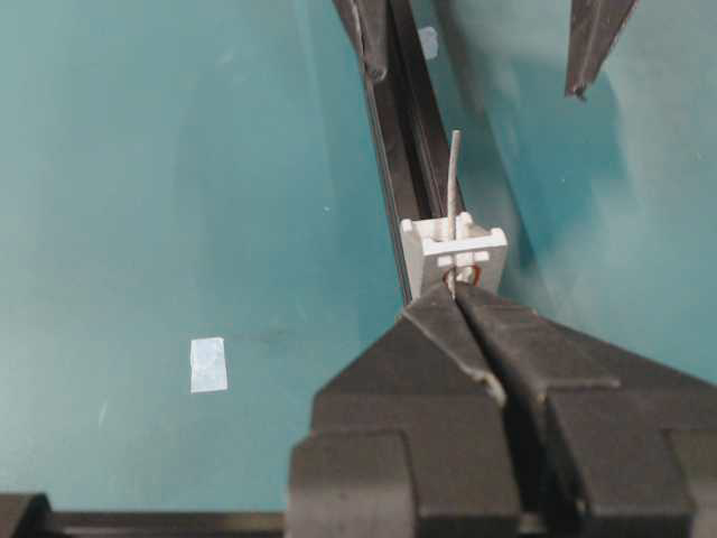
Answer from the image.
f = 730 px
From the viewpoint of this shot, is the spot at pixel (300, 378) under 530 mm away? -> Yes.
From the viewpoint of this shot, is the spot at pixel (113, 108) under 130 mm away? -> No.
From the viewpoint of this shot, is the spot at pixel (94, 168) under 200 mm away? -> No.
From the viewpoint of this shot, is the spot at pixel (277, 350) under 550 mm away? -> Yes.
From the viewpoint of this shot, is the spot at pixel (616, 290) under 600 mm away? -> Yes.
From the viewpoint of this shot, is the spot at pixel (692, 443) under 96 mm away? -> Yes.
